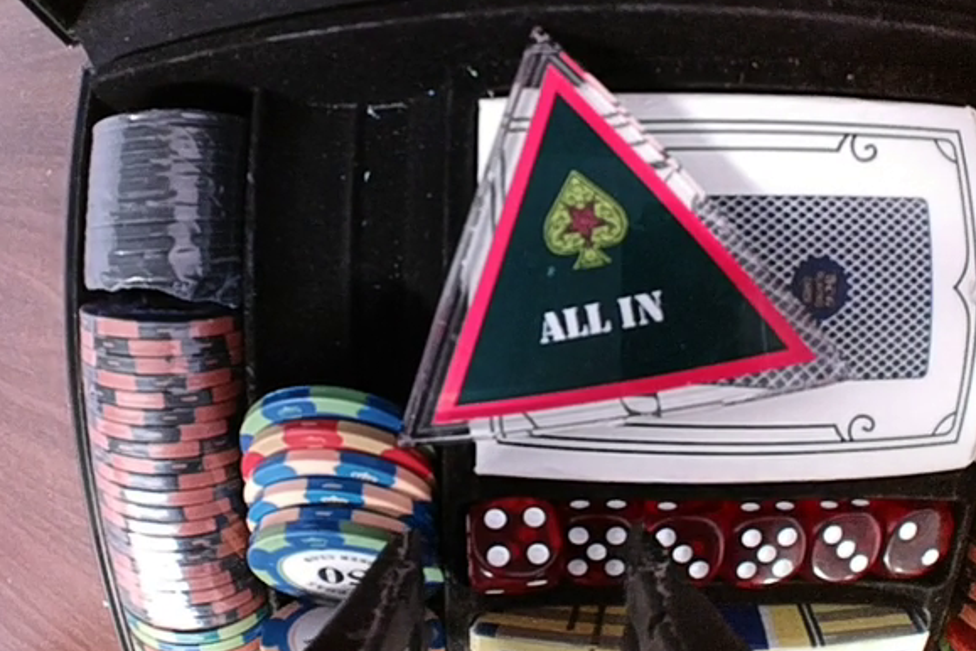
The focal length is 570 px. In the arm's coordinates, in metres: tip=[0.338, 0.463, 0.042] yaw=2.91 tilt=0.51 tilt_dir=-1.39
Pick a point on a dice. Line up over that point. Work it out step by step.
Dice: at (514, 532)
Spot straight below the gripper: (523, 560)
Error right in the picture: about -0.001 m
Error up in the picture: about 0.005 m
Picture right, in the arm's axes = (cos(yaw), sin(yaw)) = (cos(2.91), sin(2.91)) = (-0.973, 0.230)
Picture up, in the arm's axes = (-sin(yaw), cos(yaw)) = (-0.230, -0.973)
Move = error right * picture right + error up * picture up = -0.001 * (-0.973, 0.230) + 0.005 * (-0.230, -0.973) = (0.000, -0.005) m
New position = tip + move = (0.338, 0.463) + (0.000, -0.005) = (0.338, 0.458) m
Distance to move = sqrt(0.000^2 + (-0.005)^2) = 0.005 m
Lined up before moving (within 0.02 m)? 0.005 < 0.02, so yes
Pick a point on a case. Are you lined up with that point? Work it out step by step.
Case: at (346, 0)
Spot straight below the gripper: (523, 560)
Error right in the picture: about -0.025 m
Error up in the picture: about 0.098 m
Picture right, in the arm's axes = (cos(yaw), sin(yaw)) = (cos(2.91), sin(2.91)) = (-0.973, 0.230)
Picture up, in the arm's axes = (-sin(yaw), cos(yaw)) = (-0.230, -0.973)
Move = error right * picture right + error up * picture up = -0.025 * (-0.973, 0.230) + 0.098 * (-0.230, -0.973) = (0.002, -0.101) m
New position = tip + move = (0.338, 0.463) + (0.002, -0.101) = (0.340, 0.362) m
Distance to move = sqrt(0.002^2 + (-0.101)^2) = 0.101 m
Lined up (within 0.02 m)? 0.101 >= 0.02, so no
